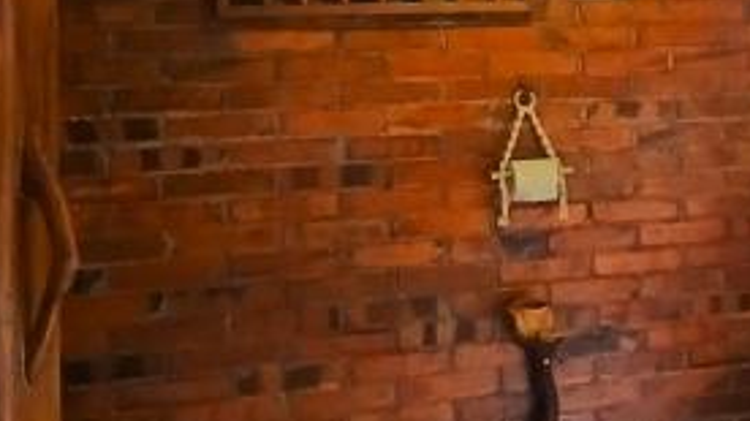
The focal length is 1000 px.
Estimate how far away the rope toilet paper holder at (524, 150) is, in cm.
217.4
